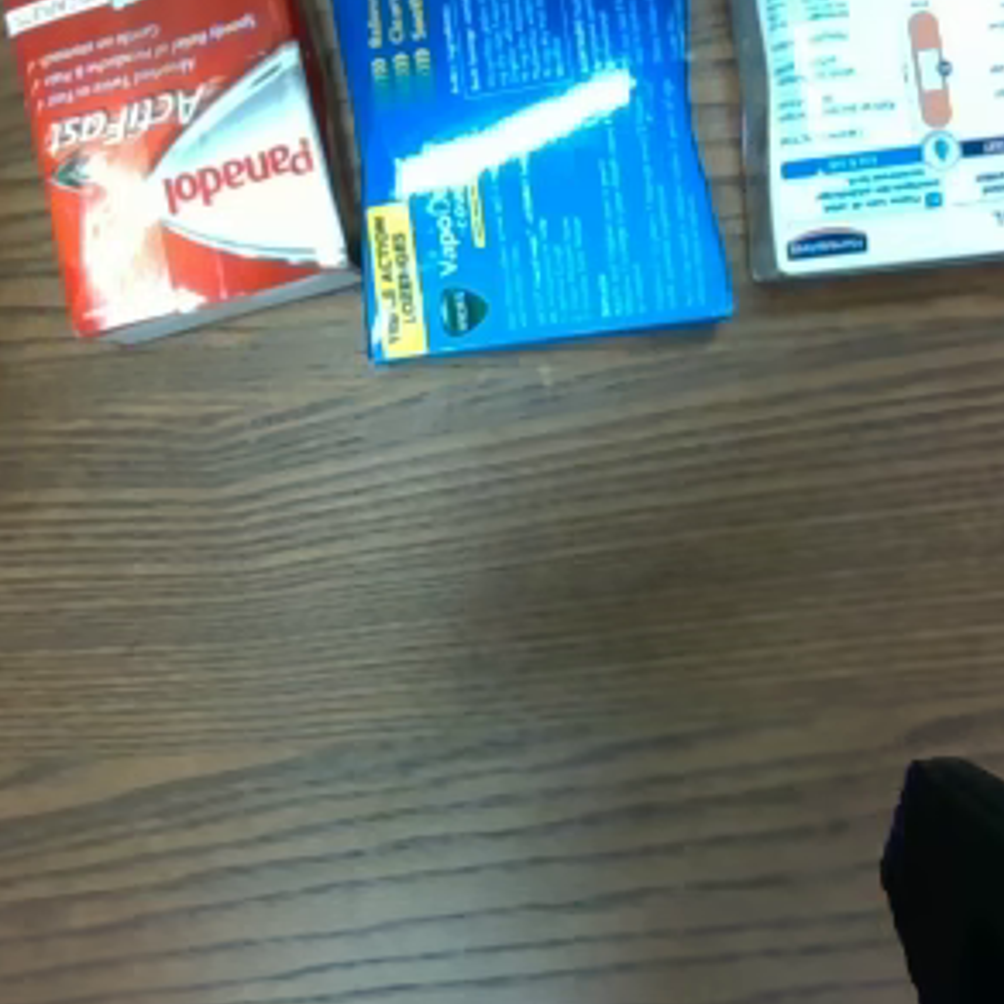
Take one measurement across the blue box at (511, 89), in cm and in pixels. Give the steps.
Real span ≈ 7.3 cm
Opposite edges: (355, 109), (686, 68)
Span in pixels = √((686 - 355)² + (109 - 68)²) = 334 px
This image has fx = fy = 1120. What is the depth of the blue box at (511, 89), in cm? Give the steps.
Depth = focal length · real span / span in pixels = 1120 · 7.3 / 334 = 24.5 cm
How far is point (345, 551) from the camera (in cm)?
29.2
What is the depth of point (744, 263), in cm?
26.9
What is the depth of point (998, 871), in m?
0.078
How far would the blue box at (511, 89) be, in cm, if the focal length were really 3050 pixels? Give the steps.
Depth = focal length · real span / span in pixels = 3050 · 7.3 / 334 = 66.7 cm
